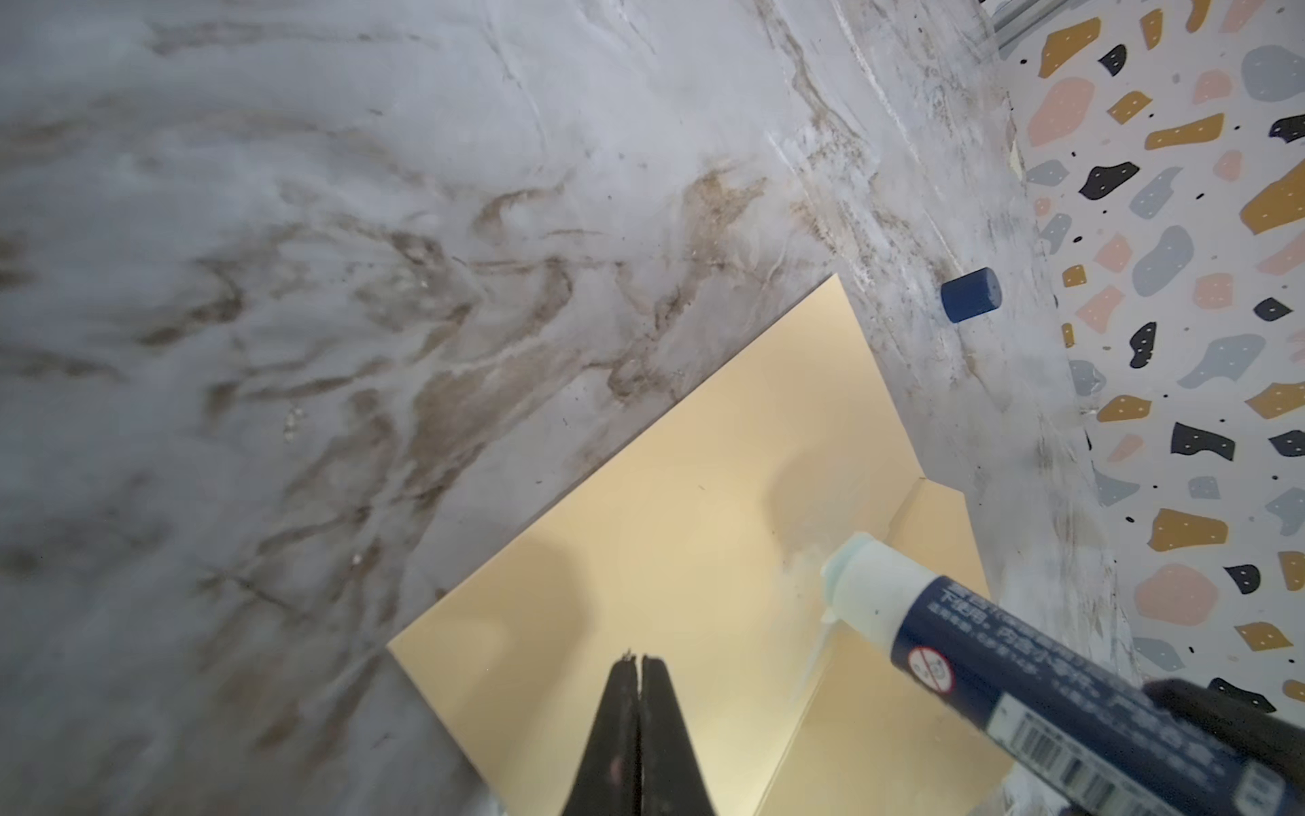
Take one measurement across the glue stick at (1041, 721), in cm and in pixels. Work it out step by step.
True size ~ 2.3 cm
Endpoints: (1018, 760), (1081, 656)
Size in pixels = sqrt((1081 - 1018)**2 + (760 - 656)**2) = 122 px
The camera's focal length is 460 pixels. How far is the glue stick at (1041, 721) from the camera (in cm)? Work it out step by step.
Distance from the camera = focal length * true size / size in pixels = 460 * 2.3 / 122 = 8.7 cm
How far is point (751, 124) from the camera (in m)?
0.198
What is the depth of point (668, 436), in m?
0.142
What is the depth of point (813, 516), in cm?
17.7
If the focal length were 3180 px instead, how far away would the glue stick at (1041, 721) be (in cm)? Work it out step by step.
Distance from the camera = focal length * true size / size in pixels = 3180 * 2.3 / 122 = 60.0 cm
